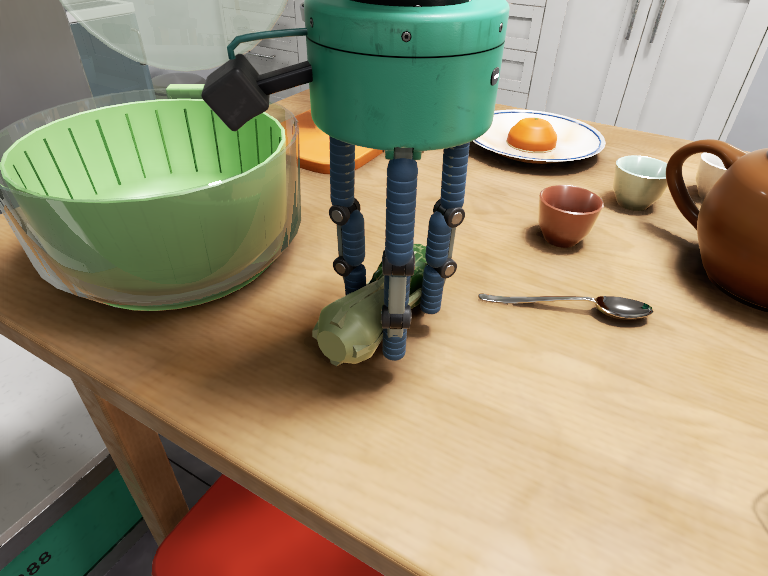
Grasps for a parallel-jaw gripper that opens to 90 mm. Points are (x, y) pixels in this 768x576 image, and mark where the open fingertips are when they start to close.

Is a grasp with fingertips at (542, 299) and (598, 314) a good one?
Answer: No

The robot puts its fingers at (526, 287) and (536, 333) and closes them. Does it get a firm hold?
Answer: No

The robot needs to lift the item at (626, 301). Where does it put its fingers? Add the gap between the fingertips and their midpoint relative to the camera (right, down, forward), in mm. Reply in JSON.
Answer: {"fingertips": [[571, 291], [590, 330]], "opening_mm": 51, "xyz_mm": [163, 18, 419]}

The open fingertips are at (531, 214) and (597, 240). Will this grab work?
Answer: Yes

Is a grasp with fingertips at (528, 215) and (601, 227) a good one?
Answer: Yes

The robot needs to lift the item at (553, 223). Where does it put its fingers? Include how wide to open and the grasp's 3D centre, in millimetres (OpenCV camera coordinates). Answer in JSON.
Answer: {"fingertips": [[523, 217], [606, 235]], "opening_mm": 81, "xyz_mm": [179, -61, 503]}

